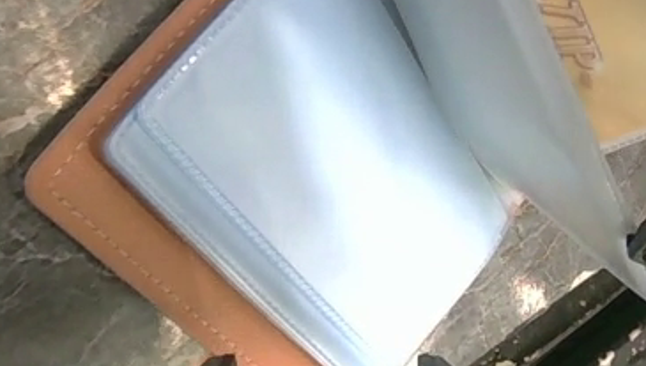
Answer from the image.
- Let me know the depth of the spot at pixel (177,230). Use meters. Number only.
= 0.145
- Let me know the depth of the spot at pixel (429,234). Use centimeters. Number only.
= 18.2
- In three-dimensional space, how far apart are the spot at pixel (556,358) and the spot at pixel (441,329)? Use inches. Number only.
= 2.9
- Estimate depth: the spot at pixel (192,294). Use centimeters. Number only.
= 15.2
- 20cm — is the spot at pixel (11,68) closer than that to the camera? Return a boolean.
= true
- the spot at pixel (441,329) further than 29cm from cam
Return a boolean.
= false
